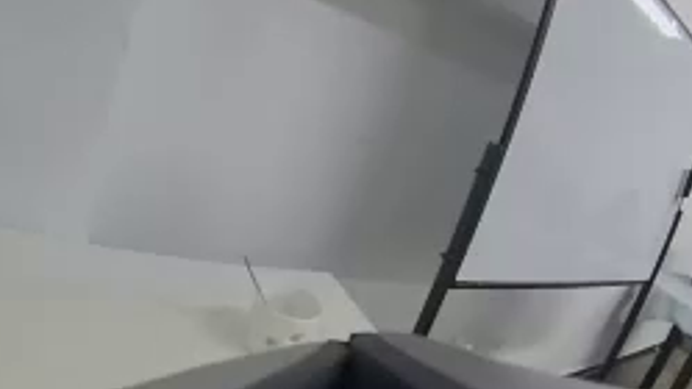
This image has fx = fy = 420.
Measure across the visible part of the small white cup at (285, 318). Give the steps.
True size ≈ 10.2 cm
Endpoints: (247, 326), (321, 312)
Size in the image = √((321 − 247)² + (326 − 312)²) = 75 px
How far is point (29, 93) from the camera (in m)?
0.565
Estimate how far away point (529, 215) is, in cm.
86.0
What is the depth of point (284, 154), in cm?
93.6
